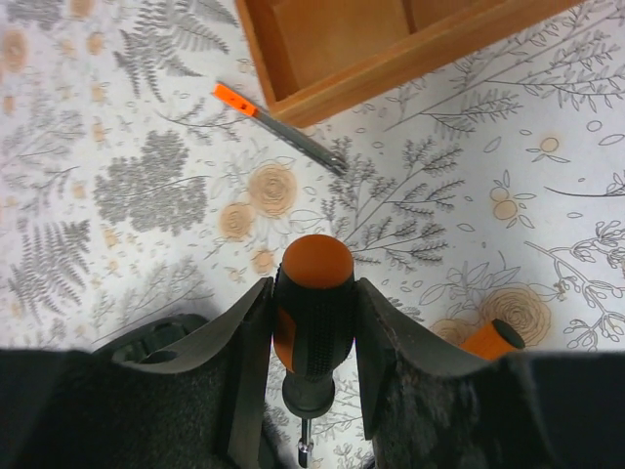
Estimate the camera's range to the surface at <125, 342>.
12.4in
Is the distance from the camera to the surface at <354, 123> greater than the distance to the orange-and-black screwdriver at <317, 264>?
Yes
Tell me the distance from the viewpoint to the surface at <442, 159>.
9.3in
